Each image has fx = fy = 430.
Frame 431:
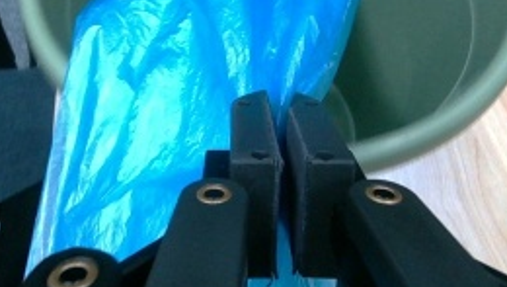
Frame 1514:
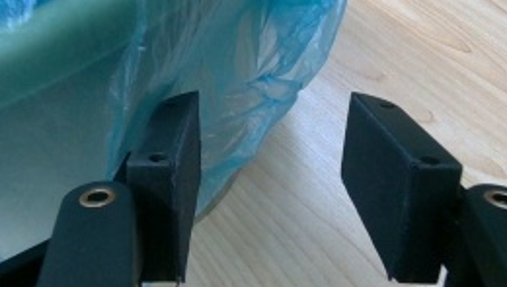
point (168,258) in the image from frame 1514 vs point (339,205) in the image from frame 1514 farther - point (339,205) in the image from frame 1514
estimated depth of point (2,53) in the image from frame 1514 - 59 mm
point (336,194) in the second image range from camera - 258 mm
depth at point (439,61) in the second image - 296 mm
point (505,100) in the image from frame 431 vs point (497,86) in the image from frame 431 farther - point (505,100) in the image from frame 431
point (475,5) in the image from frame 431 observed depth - 202 mm
